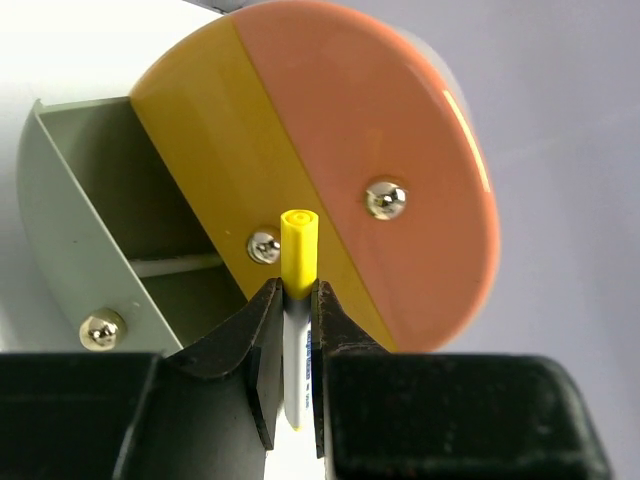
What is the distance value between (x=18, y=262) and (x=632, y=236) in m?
0.647

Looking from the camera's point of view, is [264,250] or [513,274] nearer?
[264,250]

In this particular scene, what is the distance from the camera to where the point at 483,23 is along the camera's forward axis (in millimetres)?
502

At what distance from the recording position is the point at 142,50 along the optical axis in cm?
38.7

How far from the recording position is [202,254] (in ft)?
1.050

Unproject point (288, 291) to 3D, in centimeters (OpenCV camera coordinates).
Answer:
(-0.8, 1.7, 13.8)

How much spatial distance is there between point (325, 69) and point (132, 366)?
0.180 meters

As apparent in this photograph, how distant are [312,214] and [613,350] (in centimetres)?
61.2

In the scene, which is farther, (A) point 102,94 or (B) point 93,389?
(A) point 102,94

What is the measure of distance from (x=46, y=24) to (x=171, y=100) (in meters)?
0.183

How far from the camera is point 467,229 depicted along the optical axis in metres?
0.196

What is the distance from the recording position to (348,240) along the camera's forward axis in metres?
0.214

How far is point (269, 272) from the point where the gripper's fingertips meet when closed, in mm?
91

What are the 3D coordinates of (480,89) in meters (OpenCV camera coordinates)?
(0.226, -0.208, 0.524)

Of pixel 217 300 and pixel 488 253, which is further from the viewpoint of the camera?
pixel 217 300

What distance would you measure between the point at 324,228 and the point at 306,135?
5.0 centimetres

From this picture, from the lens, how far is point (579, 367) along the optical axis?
1.865ft

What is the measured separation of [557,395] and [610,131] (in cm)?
58.5

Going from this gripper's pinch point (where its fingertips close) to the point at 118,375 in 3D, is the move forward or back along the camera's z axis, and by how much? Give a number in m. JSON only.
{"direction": "back", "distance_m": 0.117}

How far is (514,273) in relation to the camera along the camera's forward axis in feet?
1.871

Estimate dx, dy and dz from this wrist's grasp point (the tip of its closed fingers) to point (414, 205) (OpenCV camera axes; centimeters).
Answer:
(5.7, -3.6, 4.8)

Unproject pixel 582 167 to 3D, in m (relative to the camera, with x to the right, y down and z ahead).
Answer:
(0.348, -0.098, 0.500)

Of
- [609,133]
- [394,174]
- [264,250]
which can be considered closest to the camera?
[394,174]

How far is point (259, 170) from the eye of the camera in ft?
0.701

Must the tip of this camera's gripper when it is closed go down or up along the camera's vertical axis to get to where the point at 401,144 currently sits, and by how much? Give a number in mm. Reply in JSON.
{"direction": "up", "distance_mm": 65}

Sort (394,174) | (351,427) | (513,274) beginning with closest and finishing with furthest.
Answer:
(351,427)
(394,174)
(513,274)

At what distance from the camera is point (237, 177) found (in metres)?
0.220
